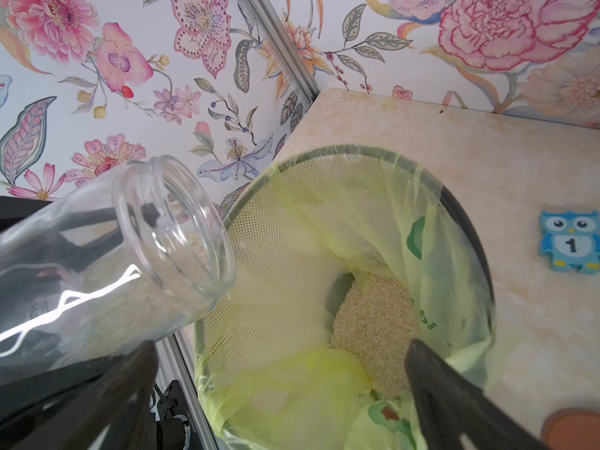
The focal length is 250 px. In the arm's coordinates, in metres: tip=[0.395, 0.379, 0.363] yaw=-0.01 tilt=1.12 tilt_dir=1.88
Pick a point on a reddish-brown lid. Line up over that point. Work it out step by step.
Reddish-brown lid: pixel (575, 428)
Spot straight below the gripper: (417, 379)
Offset right in the picture ≈ 0.132 m
Offset up in the picture ≈ -0.039 m
Picture right, in the arm's axes = (cos(yaw), sin(yaw)) = (cos(-0.01), sin(-0.01)) = (1.000, -0.010)
Picture up, in the arm's axes = (-sin(yaw), cos(yaw)) = (0.010, 1.000)
Move = offset right × picture right + offset up × picture up = 0.132 × (1.000, -0.010) + (-0.039) × (0.010, 1.000) = (0.132, -0.040) m
New position = tip + move = (0.395, 0.379) + (0.132, -0.040) = (0.527, 0.339) m
Distance to move = √(0.132² + (-0.040)²) = 0.138 m
Lined up already (within 0.02 m)? 0.138 ≥ 0.02, so no
